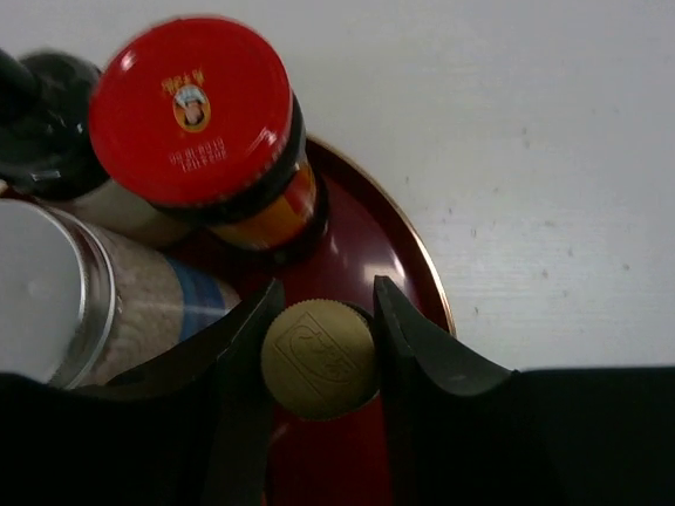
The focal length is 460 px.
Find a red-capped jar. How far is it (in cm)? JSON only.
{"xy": [197, 128], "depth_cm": 14.3}
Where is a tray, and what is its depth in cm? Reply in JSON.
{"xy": [331, 464], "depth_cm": 24.0}
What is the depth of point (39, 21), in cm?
32.9
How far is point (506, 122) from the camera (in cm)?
28.3
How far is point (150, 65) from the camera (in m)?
0.149
